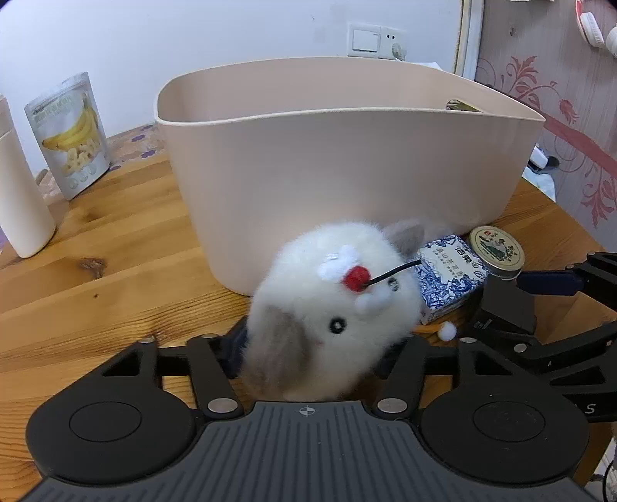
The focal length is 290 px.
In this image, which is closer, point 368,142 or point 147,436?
point 147,436

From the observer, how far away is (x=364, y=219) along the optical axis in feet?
0.48

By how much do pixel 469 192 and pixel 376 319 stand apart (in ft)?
0.40

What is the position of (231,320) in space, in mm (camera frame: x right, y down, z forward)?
(-47, 42, 171)

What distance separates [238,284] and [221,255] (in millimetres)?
25

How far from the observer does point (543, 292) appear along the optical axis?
166 millimetres

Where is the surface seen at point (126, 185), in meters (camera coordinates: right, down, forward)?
(-0.221, -0.082, 0.296)

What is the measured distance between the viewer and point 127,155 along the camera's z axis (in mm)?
362

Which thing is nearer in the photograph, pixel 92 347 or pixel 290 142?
pixel 290 142

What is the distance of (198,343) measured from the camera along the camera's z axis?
0.09 meters

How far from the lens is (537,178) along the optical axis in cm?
46.7

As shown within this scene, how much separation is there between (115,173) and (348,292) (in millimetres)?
373

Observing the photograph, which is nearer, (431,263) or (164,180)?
(431,263)

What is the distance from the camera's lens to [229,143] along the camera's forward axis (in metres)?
0.10

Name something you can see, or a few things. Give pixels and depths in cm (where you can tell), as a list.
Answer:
- white plush bunny [332, 309]: 10.3 cm
- banana-chip pouch [68, 131]
- white bottle [19, 185]
- beige bin [347, 166]: 11.7 cm

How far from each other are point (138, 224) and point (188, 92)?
13.2cm

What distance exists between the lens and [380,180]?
0.424 ft

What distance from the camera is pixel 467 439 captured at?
0.04 m
